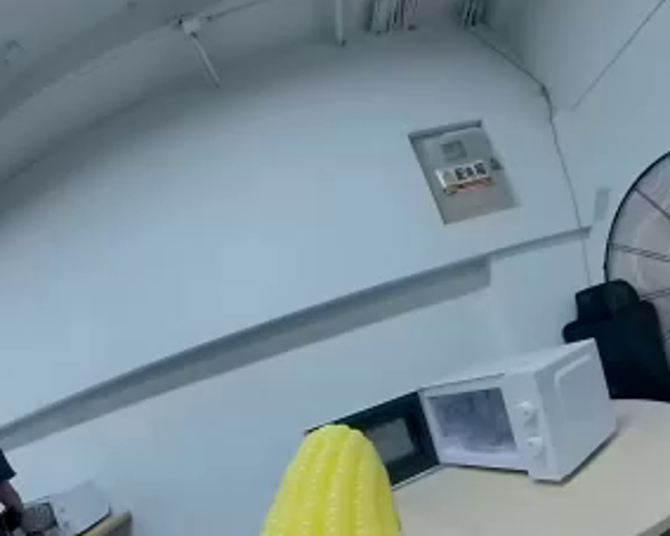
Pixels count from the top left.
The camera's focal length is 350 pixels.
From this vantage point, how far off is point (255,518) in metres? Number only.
1.56
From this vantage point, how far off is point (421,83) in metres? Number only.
2.10
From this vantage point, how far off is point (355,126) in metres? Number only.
2.02
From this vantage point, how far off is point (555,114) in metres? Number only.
1.98
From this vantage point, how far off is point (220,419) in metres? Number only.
1.71
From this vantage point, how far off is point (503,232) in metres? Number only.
1.84
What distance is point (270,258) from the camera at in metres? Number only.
1.82
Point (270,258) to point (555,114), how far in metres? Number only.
1.84
